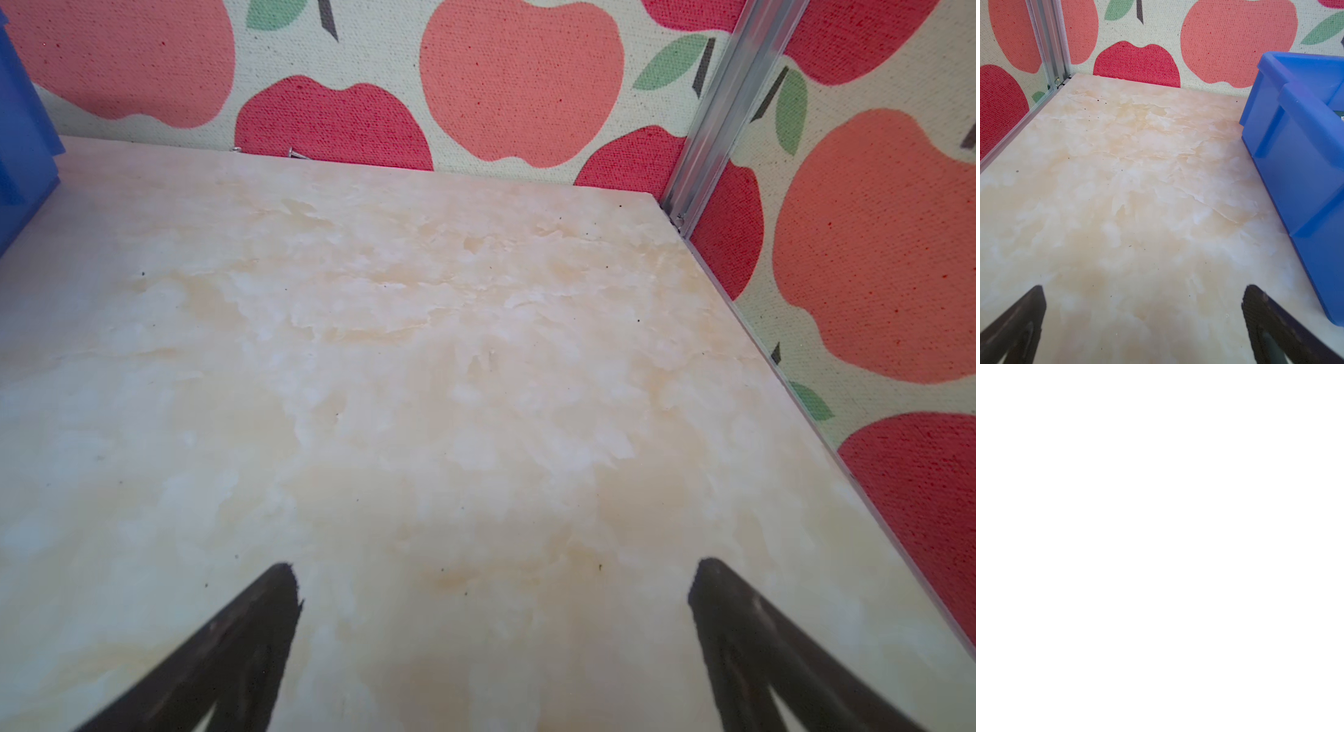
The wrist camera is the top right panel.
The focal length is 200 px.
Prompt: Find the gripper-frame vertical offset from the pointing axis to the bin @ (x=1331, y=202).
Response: up 0.010 m

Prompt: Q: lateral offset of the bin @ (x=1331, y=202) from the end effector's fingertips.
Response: right 0.131 m

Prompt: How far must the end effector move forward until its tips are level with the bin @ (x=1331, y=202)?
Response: about 0.056 m

